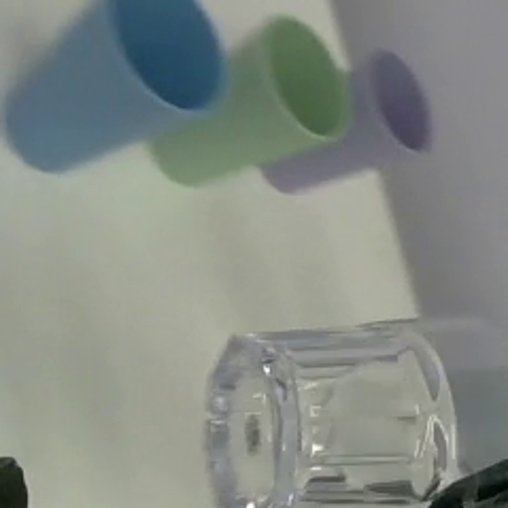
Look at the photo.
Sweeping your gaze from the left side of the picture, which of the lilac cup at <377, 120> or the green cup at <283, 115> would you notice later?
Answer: the lilac cup
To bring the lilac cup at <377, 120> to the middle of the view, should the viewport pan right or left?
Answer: right
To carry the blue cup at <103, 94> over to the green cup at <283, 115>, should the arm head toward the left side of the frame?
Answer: no
